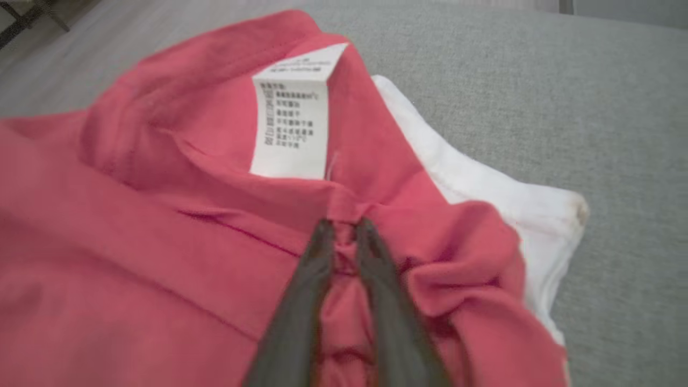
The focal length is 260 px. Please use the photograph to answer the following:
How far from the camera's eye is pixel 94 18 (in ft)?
3.530

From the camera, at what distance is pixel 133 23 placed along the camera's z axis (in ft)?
3.290

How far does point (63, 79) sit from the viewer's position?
2.935 ft

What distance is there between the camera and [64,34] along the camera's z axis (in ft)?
3.445

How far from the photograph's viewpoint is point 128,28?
989 millimetres

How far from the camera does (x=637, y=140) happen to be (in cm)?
9.9

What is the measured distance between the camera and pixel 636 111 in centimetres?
10.9
